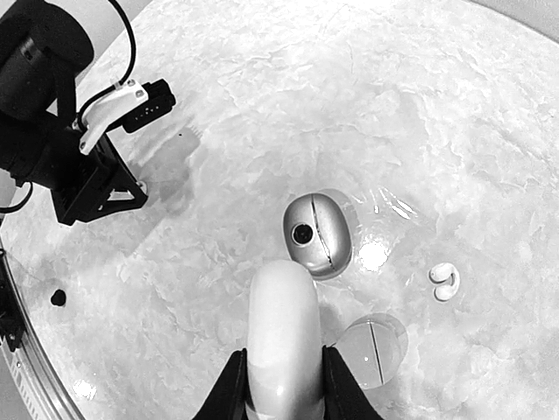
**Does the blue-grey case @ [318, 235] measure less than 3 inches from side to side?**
Yep.

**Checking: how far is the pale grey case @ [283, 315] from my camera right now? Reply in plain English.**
3.3 inches, roughly.

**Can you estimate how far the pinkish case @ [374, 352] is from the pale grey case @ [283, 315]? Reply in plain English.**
Roughly 5.3 inches.

